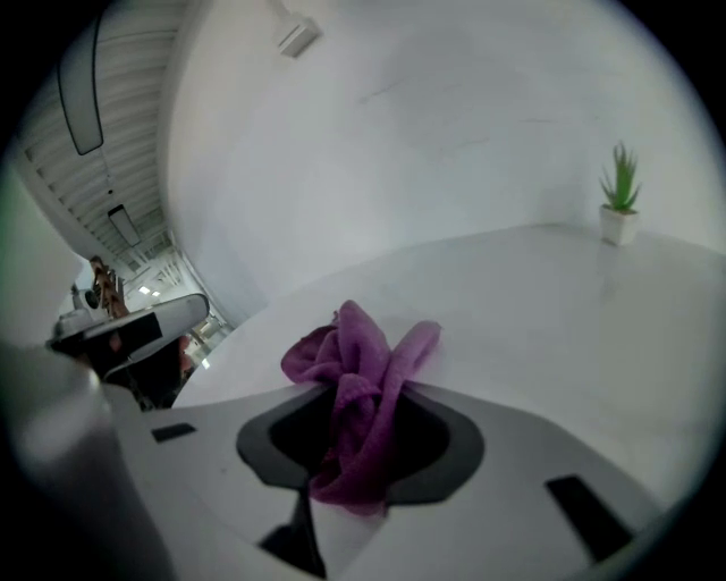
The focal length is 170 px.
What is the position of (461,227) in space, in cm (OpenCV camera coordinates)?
(18.5, -12.3, 29.3)

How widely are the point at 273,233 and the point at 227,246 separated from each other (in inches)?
22.74

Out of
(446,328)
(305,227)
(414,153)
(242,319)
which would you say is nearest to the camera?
(446,328)

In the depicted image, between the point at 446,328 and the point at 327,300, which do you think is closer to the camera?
the point at 446,328

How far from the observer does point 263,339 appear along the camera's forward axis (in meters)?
0.30

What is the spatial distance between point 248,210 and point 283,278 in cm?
31.8

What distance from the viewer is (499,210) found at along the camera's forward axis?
0.24 m

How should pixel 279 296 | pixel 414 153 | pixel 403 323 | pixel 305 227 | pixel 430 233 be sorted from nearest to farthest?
1. pixel 403 323
2. pixel 414 153
3. pixel 430 233
4. pixel 305 227
5. pixel 279 296

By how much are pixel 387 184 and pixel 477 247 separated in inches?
8.20

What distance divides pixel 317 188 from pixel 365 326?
40.8 centimetres

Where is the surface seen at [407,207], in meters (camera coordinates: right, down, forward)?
(0.086, -0.170, 0.319)

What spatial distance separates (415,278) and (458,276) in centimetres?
6.3

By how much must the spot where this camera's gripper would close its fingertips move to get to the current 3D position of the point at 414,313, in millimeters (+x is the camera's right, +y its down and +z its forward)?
(64, -27, 87)

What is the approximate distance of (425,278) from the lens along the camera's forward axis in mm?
242

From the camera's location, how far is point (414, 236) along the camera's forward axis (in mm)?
350

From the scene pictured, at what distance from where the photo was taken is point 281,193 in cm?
43.9

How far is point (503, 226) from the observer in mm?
252

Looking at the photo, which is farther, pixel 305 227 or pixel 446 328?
pixel 305 227

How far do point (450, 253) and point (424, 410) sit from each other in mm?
261

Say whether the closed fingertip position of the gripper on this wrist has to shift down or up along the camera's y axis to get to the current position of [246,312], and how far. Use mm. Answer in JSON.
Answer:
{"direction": "down", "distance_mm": 156}

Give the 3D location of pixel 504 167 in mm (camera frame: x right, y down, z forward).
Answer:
(227, -203, 196)

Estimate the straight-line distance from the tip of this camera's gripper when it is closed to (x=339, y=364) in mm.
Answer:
11

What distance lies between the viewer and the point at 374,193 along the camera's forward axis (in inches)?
13.08

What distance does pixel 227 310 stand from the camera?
83.12 inches

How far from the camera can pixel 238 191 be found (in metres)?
0.52

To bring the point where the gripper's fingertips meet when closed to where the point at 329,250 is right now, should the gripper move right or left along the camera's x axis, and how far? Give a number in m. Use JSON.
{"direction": "left", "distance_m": 0.096}

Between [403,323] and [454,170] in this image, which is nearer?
[403,323]
